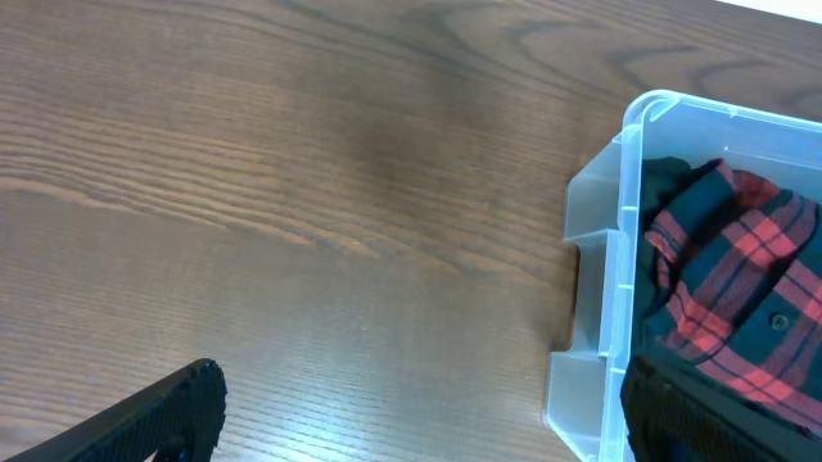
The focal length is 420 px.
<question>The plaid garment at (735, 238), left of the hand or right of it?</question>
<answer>Right.</answer>
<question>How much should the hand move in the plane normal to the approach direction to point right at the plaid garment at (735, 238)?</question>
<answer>231 mm to the right and 62 mm down.</answer>
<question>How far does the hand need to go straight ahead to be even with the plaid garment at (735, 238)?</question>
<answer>About 194 mm.</answer>
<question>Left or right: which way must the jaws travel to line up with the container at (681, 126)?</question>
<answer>Right.</answer>
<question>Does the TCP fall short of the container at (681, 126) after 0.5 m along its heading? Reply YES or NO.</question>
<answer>NO.</answer>
